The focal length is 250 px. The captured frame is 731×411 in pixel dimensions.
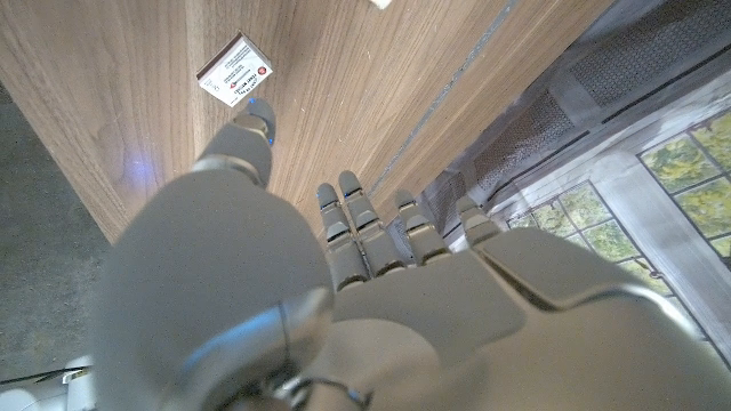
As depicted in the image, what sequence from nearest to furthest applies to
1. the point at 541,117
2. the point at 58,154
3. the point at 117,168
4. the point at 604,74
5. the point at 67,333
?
the point at 58,154, the point at 117,168, the point at 604,74, the point at 541,117, the point at 67,333

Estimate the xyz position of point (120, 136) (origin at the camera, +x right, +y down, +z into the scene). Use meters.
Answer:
(-0.220, -0.064, 0.234)

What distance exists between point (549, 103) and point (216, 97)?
0.576 meters

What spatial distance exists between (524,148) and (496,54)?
0.214m

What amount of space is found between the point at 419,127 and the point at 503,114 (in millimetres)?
263

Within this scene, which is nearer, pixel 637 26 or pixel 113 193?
pixel 113 193

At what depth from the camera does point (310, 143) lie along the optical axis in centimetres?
36.6

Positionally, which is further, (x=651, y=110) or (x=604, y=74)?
(x=604, y=74)

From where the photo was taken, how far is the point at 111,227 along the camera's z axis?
0.324 meters

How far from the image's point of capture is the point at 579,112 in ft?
1.489

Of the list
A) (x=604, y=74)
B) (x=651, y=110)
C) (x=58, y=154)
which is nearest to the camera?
(x=58, y=154)

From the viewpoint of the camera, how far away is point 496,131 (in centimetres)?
60.5

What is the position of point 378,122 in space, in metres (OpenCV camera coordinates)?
(0.030, -0.130, 0.402)

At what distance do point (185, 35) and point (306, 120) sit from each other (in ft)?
0.483

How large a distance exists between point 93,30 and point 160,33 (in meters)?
0.037

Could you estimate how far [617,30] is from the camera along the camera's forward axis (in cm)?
43.0

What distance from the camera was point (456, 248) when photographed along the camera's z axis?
2.370 feet

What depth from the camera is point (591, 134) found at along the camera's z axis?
1.451 feet

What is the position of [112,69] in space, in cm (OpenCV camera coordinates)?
(-18.5, -9.9, 19.1)

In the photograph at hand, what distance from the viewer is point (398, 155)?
1.741 feet

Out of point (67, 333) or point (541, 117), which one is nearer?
point (541, 117)

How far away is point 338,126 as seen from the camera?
0.365 m

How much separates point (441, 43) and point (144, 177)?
0.383 metres
